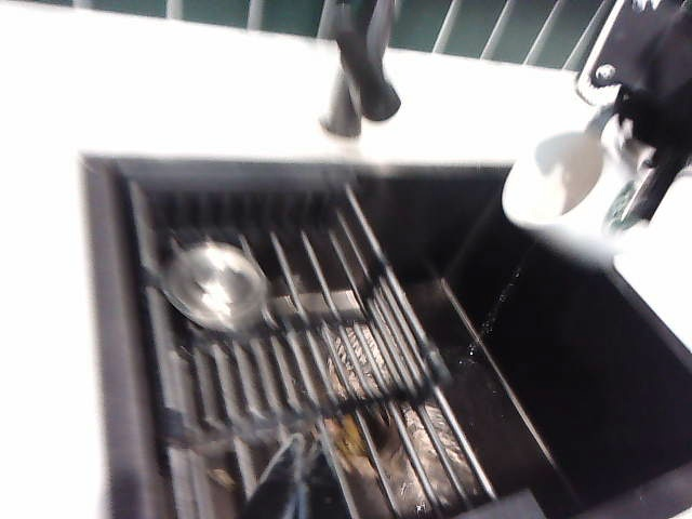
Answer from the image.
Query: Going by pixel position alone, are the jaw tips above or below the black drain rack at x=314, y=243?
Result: below
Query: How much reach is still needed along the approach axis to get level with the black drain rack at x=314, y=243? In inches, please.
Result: 15.5
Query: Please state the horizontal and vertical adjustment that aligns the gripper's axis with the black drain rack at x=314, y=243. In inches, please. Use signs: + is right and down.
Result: -1.5, 6.1
